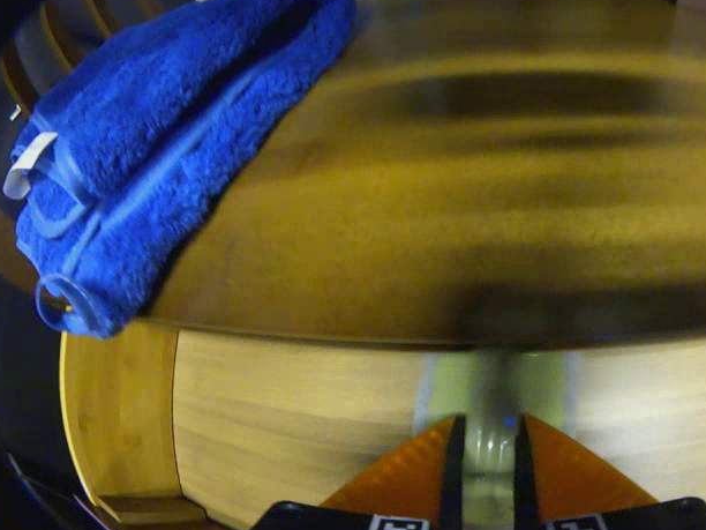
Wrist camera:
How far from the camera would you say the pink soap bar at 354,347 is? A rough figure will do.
not in view

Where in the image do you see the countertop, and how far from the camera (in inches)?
576,181, 3 inches

